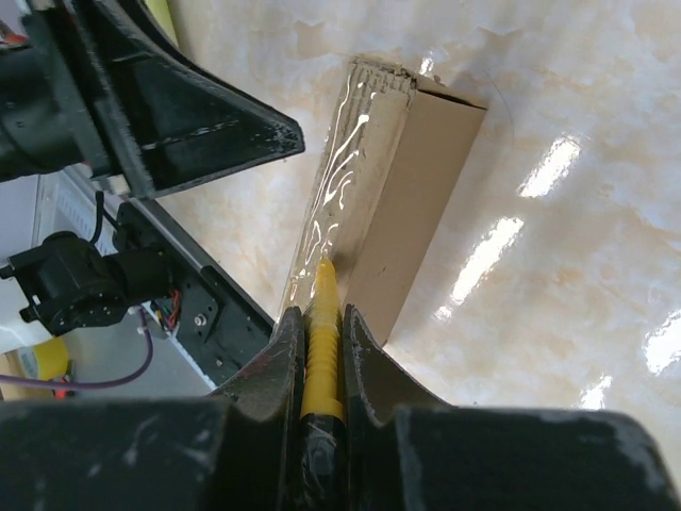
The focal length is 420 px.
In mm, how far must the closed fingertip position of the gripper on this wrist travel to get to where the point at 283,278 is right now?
262

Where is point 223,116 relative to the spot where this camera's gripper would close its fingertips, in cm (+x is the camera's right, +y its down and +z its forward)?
(-5.3, -9.0, 5.4)

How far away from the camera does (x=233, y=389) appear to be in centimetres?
8.0

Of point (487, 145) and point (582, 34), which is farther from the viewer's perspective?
point (487, 145)

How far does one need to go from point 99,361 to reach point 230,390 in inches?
26.97

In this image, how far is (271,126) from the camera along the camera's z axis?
21.2 cm

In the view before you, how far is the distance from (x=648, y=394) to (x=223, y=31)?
436mm

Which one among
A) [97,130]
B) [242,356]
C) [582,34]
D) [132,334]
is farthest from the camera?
[132,334]

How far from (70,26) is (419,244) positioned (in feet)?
0.733

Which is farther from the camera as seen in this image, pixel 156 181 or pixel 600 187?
pixel 600 187

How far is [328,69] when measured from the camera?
1.080 feet

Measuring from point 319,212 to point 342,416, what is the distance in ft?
0.403

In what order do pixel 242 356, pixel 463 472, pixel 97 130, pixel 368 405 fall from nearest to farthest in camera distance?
pixel 463 472, pixel 368 405, pixel 97 130, pixel 242 356

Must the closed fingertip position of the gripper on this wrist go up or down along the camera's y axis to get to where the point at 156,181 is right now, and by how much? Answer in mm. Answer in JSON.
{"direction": "up", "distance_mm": 58}

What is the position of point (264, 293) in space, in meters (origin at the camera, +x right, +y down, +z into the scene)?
(-0.077, 0.035, 0.424)

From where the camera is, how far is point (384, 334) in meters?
0.333

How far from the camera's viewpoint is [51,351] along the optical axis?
68.0 centimetres

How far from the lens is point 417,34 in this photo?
286 mm

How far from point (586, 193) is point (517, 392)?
0.483ft

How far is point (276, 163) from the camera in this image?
380 millimetres

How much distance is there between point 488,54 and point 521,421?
28.4 cm

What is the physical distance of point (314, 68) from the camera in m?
0.336

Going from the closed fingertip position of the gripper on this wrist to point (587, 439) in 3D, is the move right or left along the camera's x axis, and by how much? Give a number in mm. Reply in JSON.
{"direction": "right", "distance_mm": 23}

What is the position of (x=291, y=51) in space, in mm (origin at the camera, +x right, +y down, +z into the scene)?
(-41, -172, 345)

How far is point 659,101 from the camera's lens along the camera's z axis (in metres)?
0.224

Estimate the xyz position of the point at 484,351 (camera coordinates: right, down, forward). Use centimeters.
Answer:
(10.7, 6.9, 30.9)

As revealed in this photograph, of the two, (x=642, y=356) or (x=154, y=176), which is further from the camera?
(x=642, y=356)
